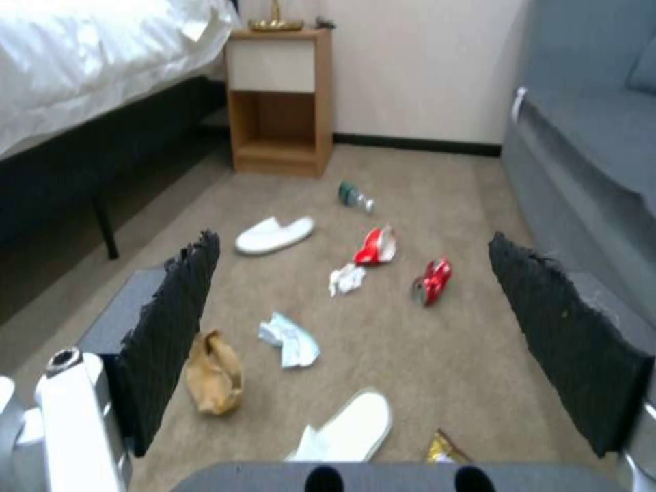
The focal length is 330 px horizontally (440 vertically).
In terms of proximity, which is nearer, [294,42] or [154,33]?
[154,33]

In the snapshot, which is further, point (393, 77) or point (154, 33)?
point (393, 77)

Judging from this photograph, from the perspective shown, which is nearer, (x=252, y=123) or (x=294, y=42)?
(x=294, y=42)

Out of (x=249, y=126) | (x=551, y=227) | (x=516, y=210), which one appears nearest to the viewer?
(x=551, y=227)

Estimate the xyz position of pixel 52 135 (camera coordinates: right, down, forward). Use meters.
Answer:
(-0.639, -0.193, 0.757)

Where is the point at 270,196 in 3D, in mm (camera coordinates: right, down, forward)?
(-227, -147, 1279)

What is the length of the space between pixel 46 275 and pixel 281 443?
815 millimetres

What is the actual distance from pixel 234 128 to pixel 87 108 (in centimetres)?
66.0

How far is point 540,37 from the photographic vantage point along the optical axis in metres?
1.238

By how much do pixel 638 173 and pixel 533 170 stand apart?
49.1 cm

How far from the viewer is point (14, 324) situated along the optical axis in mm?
791

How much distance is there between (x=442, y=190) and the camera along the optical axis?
4.321 ft

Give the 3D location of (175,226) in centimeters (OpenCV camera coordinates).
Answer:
(-52.2, -5.3, 111.9)

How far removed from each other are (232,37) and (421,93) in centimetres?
85.1

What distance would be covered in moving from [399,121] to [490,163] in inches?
17.41

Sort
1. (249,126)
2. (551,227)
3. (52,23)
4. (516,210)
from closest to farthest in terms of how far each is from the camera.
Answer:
1. (52,23)
2. (551,227)
3. (516,210)
4. (249,126)

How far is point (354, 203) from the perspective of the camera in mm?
1192

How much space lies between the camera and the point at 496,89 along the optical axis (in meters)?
1.464

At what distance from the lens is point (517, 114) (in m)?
1.201

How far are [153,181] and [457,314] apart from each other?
4.076 feet

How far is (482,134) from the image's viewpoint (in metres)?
1.549

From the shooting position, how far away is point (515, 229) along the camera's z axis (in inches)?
43.62

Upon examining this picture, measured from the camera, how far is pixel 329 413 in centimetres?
62.7
